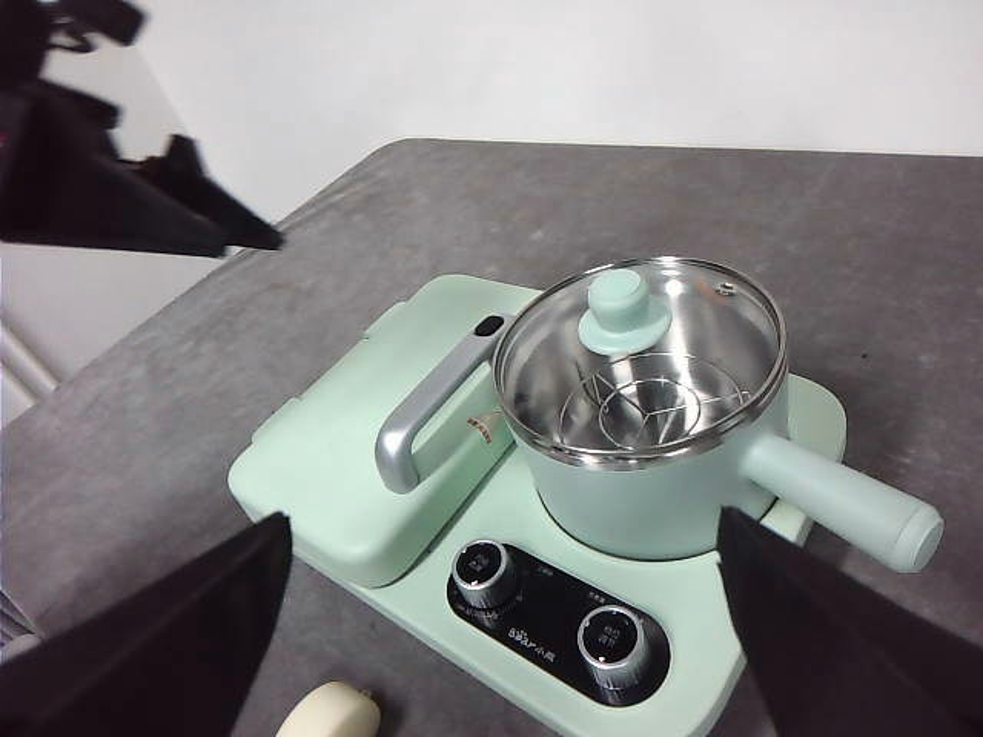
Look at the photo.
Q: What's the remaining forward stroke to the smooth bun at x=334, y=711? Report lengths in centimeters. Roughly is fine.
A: 19 cm from the fingertips.
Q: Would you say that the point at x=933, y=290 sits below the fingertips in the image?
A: No.
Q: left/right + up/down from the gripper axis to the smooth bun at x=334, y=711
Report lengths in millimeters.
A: Move 94 mm to the left and 245 mm down.
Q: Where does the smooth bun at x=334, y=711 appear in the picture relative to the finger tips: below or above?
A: In the picture, the smooth bun at x=334, y=711 is below the finger tips.
